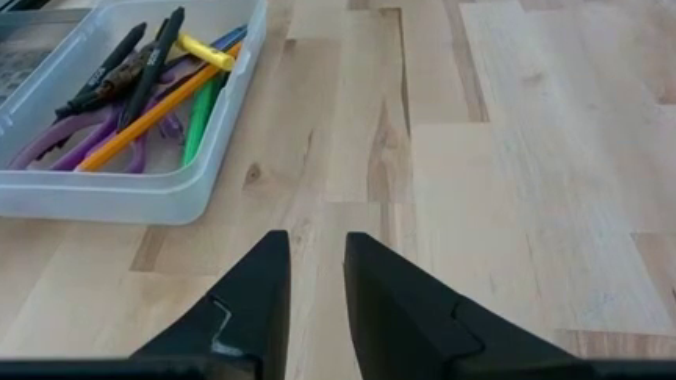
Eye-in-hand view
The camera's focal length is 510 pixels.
<question>What's the straight-line gap from fingertip to the black pen at (x=169, y=27)?
[a] 27.6cm
[b] 55.6cm
[c] 112.1cm
[d] 225.7cm</question>
<answer>[a]</answer>
<question>Teleop check — nudging the hand 40cm forward, would it still be short of the orange pencil?
[a] Yes
[b] No</question>
<answer>[b]</answer>
<question>Work out how far left or right the orange pencil is from the claw.
[a] left 8.7cm
[b] right 8.7cm</question>
<answer>[a]</answer>
